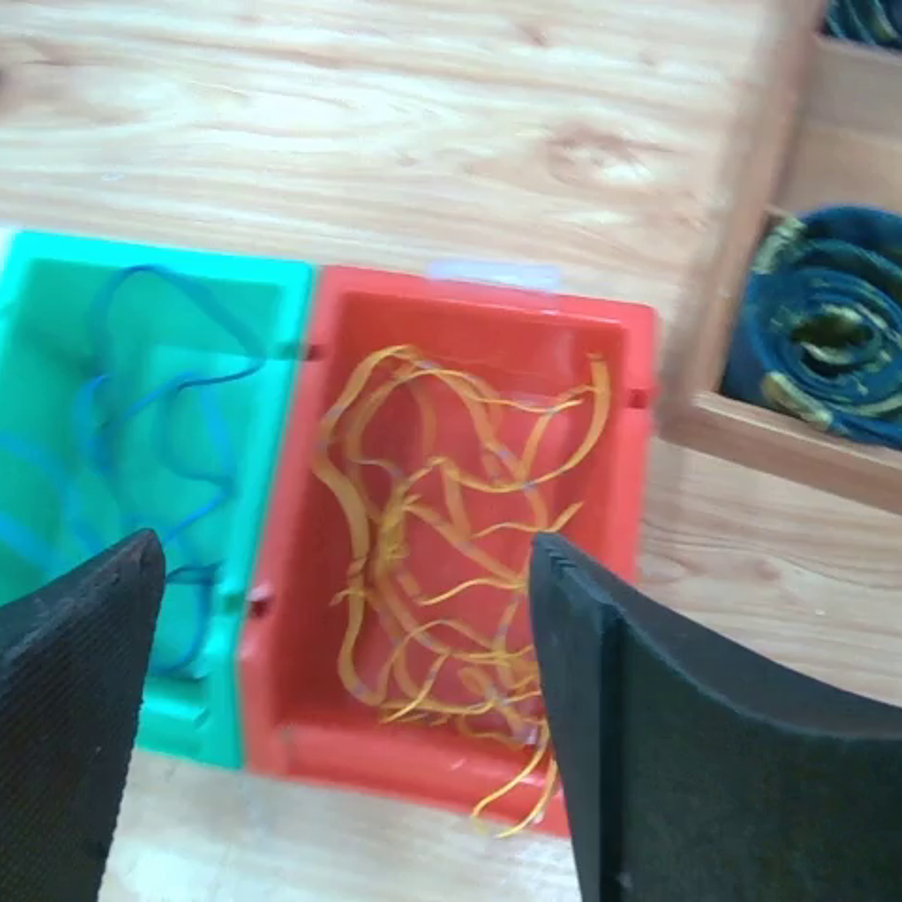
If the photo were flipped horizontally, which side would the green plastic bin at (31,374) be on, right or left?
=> right
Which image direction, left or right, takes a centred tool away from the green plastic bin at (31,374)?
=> right
